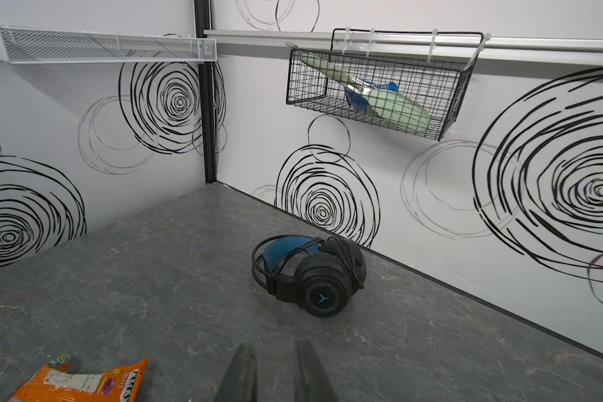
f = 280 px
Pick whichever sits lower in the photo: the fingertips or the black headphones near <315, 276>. the fingertips
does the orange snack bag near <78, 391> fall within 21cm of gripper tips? no
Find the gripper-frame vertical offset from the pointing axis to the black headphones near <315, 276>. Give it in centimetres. 22.5cm down
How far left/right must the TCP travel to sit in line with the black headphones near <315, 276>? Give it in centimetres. 7.1cm right
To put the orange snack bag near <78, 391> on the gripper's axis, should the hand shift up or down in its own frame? down
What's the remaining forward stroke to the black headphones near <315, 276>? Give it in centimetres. 28.4cm
